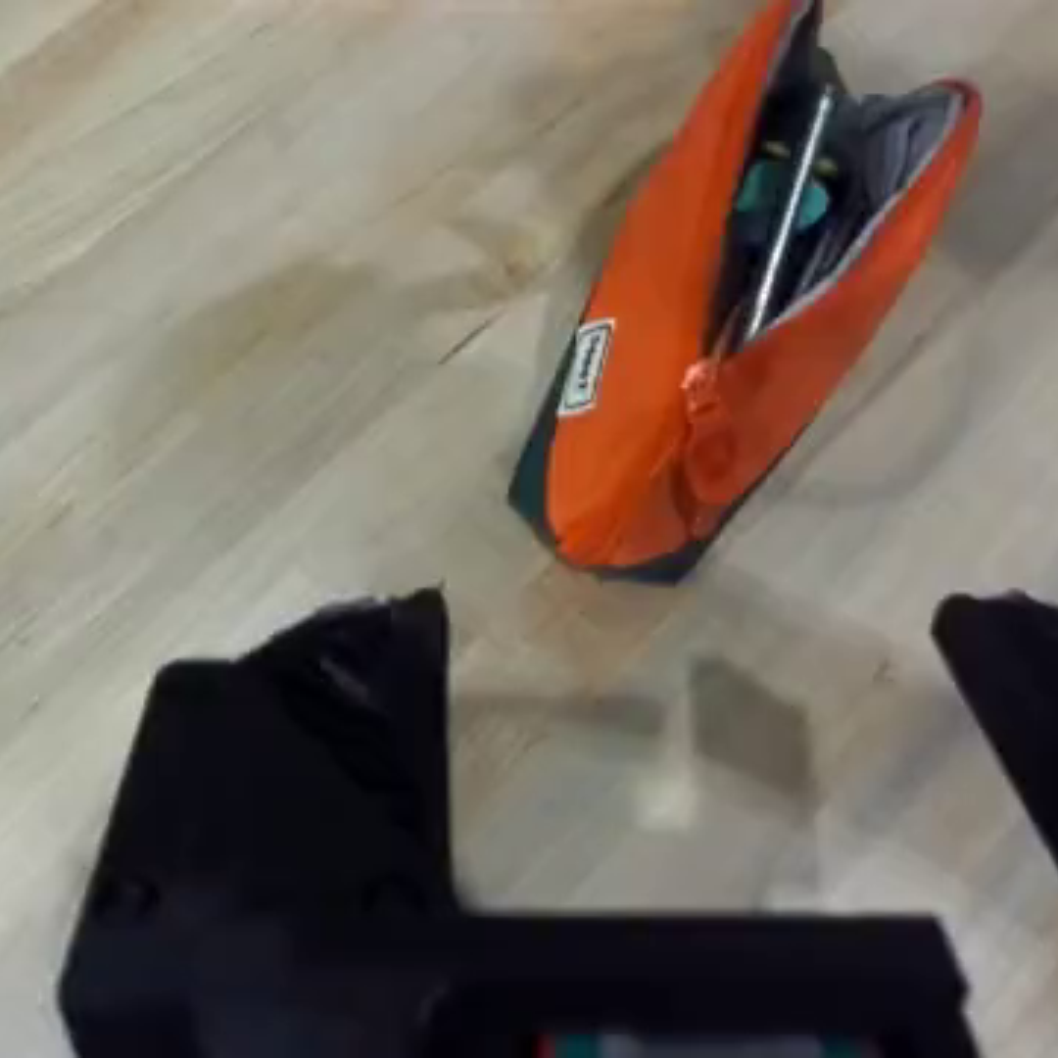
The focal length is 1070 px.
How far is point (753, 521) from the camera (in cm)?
43.0
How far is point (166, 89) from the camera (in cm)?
46.6
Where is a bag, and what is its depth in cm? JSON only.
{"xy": [674, 412], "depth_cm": 34.3}
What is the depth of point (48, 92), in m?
0.463
